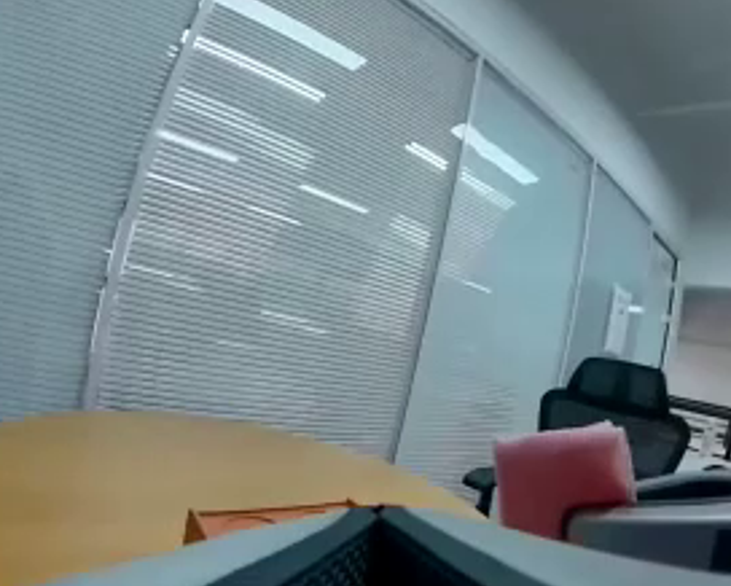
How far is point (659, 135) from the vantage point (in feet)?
10.257

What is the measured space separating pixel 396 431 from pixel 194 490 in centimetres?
108.4

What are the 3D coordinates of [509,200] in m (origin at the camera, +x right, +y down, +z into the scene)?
(0.720, -0.473, 1.947)

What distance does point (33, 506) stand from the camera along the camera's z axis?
0.437 metres

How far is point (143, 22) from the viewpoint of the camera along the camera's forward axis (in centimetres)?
103.3

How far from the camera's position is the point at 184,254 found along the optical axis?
115.0 centimetres

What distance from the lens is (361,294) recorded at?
1491 mm

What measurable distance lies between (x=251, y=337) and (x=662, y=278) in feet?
12.502

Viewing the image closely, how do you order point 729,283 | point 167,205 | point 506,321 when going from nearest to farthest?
point 167,205 → point 506,321 → point 729,283

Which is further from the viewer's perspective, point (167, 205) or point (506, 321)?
point (506, 321)

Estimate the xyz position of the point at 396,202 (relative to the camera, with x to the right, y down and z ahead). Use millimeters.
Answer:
(119, -354, 1564)

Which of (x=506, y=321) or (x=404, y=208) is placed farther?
(x=506, y=321)

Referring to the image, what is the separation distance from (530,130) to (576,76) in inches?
31.23

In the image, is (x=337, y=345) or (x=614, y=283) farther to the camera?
(x=614, y=283)

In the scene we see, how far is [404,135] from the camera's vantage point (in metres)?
1.573

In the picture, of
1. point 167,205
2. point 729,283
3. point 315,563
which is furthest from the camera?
point 729,283

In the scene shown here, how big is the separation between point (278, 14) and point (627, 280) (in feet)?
9.595

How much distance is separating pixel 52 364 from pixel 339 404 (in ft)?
3.102

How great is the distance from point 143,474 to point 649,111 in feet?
13.514

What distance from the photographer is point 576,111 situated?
2.316 meters

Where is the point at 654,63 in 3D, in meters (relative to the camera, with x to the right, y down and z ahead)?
(2.297, -1.889, 2.589)

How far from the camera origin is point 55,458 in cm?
59.2

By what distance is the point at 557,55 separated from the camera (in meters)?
2.214
